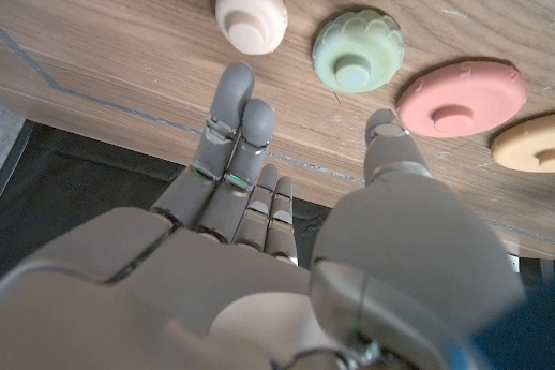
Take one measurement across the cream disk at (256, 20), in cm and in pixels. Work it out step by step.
Physical size: about 4.9 cm
Edge pixels: (216, 20), (287, 20)
Size in pixels = 287 - 216 = 71 px
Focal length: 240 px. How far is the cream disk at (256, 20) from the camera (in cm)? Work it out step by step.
Depth = focal length * physical size / size in pixels = 240 * 4.9 / 71 = 16.6 cm
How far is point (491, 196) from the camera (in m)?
0.382
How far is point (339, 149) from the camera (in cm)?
34.7
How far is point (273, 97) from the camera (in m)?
0.265
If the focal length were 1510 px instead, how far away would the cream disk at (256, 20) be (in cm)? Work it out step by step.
Depth = focal length * physical size / size in pixels = 1510 * 4.9 / 71 = 104.2 cm
